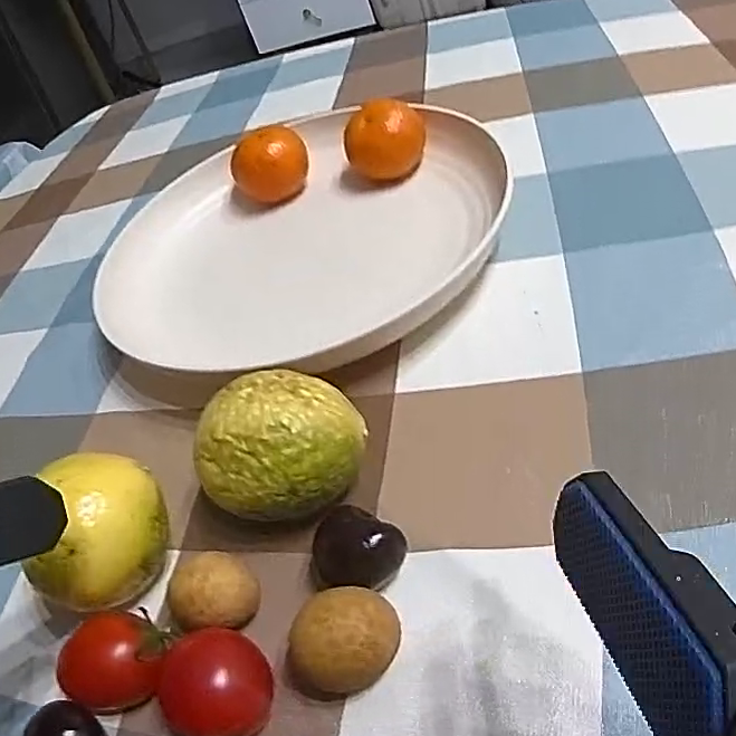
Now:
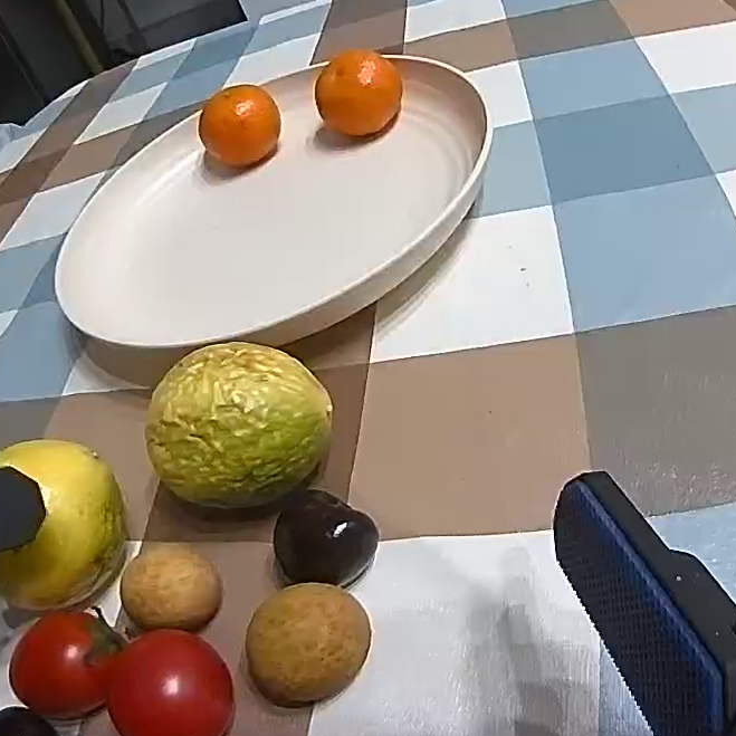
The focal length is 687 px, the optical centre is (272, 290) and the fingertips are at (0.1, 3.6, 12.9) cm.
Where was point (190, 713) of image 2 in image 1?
[235, 703]
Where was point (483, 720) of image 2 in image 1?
[498, 711]
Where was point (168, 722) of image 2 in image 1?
[214, 711]
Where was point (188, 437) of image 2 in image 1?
[238, 453]
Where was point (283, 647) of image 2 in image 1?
[325, 641]
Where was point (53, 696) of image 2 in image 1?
[100, 690]
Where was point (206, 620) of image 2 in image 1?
[246, 620]
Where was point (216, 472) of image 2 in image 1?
[263, 487]
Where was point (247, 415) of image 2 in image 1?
[294, 436]
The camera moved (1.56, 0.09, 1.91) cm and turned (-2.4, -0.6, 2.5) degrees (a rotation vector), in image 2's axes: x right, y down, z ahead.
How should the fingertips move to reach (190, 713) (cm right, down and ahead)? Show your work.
Same point in image 1: (235, 703)
Lens distortion: too large to triangulate
Depth by eye ≈ 12.9 cm
Right of the camera ≈ -1.8 cm
Down from the camera ≈ 9.3 cm
From the fingertips = (right, down, depth) − fingertips = (-1.8, 9.3, 12.9) − (0.1, 3.6, 12.9) = (-1.9, 5.7, 0.0) cm
If I closed now, would that point be between the fingertips? no
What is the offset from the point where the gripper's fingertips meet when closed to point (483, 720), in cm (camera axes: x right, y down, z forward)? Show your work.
Same point in image 1: (498, 711)
Lens distortion: large, but it mostly cancels out here
Corrected for the turn = (498, 711) rotated by (2.4, 0.6, -2.5) degrees = (518, 664)
Parallax in y = 664 − 720 = -56 px
Pixels from centre = 664 − 290 = 374 px
Depth = (focal length × move down − pixels from centre × move ahead) ÷ parallax = (687 × 0.09 − 374 × 1.91) ÷ (-56) = (61.83 − 714.34) ÷ (-56) = -652.51 ÷ (-56) = 11.7 cm
Right of the camera ≈ 4.3 cm
Down from the camera ≈ 8.9 cm
From the fingertips = (right, down, depth) − fingertips = (4.3, 8.9, 11.7) − (0.1, 3.6, 12.9) = (4.2, 5.3, -1.2) cm
If I closed now, would that point be between the fingertips? no
